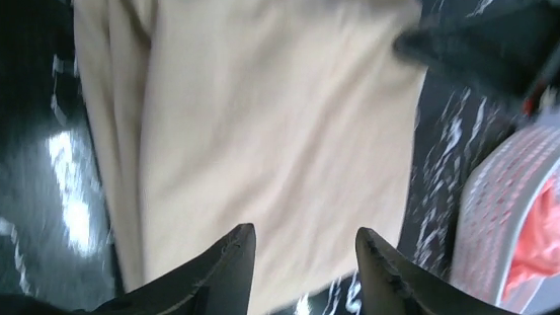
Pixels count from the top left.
Query: How much left-right adjustment before the fingers are lined up with the tan cloth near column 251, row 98 (centimeters)?
Result: left: 2.9 cm
Query: how far in front of the tool tip is the tan cloth, along the approach
Give it in centimeters.
Result: ~8.1 cm
